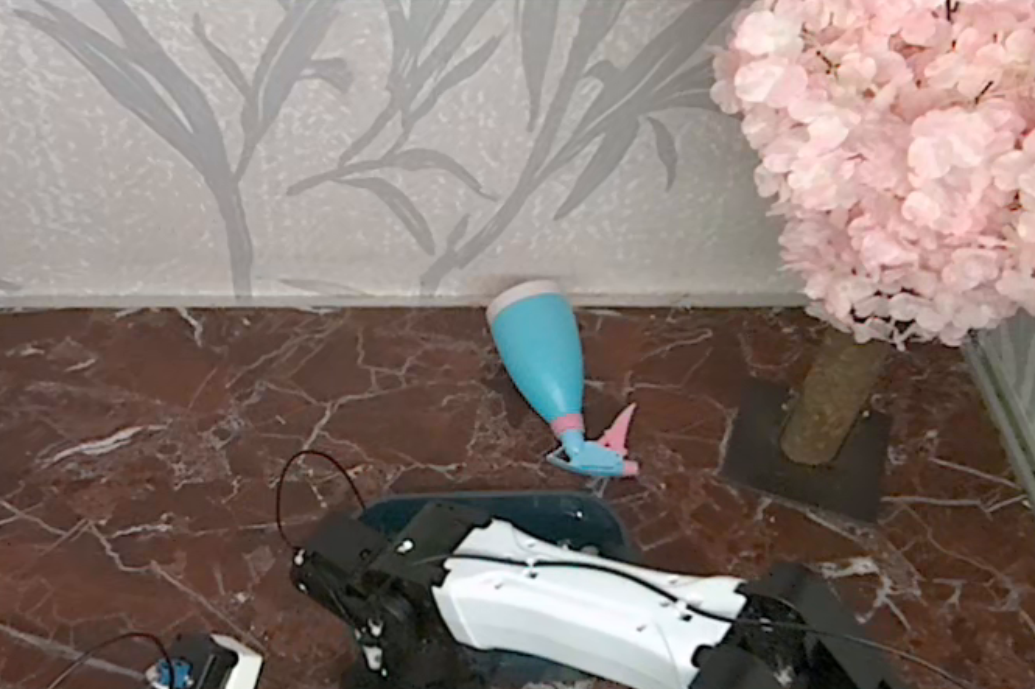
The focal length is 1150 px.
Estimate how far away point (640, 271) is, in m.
1.252
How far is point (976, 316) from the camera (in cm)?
83.1
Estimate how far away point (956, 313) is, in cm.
82.7
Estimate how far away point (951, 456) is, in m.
1.113
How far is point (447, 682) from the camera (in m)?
0.781
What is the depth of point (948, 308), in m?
0.821
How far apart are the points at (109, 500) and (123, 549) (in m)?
0.060
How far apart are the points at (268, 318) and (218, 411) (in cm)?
13.4
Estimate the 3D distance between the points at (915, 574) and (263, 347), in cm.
66.2
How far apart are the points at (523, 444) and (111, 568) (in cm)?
40.5
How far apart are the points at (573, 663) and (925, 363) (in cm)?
74.7
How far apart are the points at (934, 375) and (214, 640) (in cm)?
85.6
